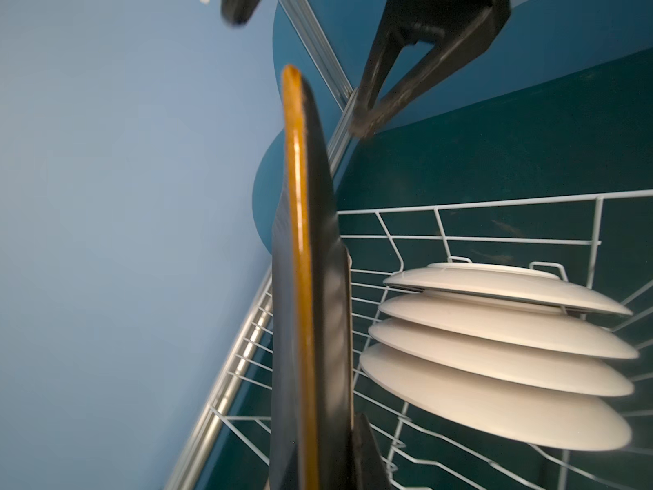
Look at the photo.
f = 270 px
Depth estimate for the surface at (70, 298), please. -> Its depth is about 324 millimeters.
For this image, is the camera closer to the surface at (203, 218) or not, when compared with the surface at (486, 358)? (Y/N) -> N
what is distance of the surface at (116, 290) to the camera -> It's roughly 357 millimeters from the lens.
How far is the surface at (98, 389) to the surface at (42, 355)? -> That's roughly 73 millimeters.
What is the Euclidean distance between the surface at (70, 298) and the surface at (486, 358)? -> Roughly 430 millimeters.
Camera-to-surface at (61, 328) range? -> Close to 318 millimeters.
